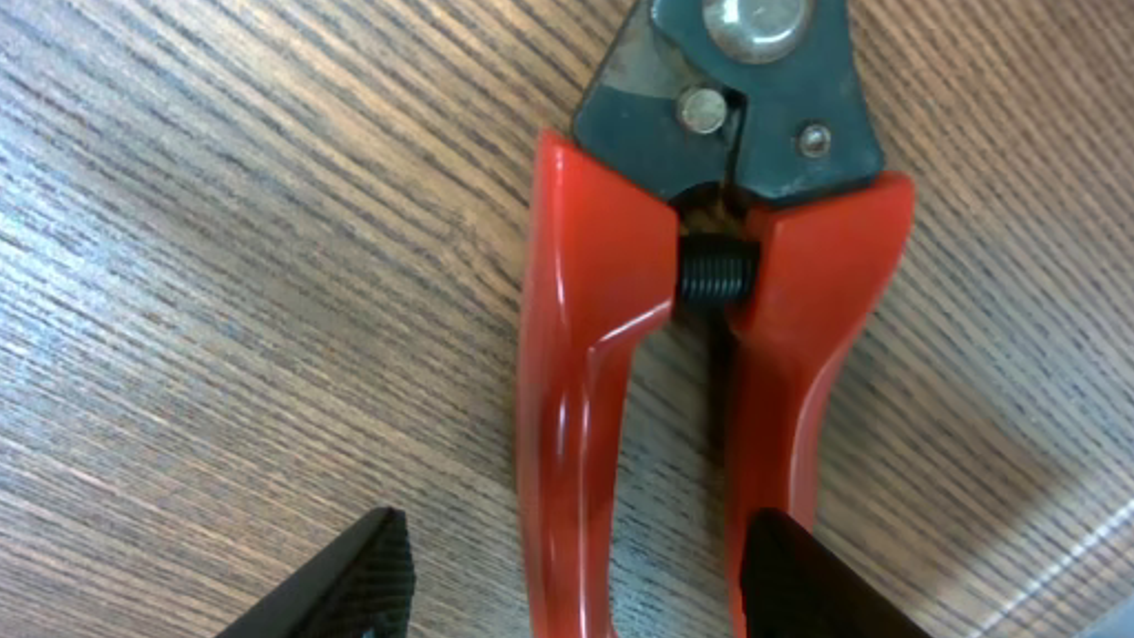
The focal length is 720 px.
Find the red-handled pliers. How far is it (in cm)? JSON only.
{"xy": [723, 116], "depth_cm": 8.8}
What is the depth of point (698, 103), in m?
0.09
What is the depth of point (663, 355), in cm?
11.3
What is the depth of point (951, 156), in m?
0.11
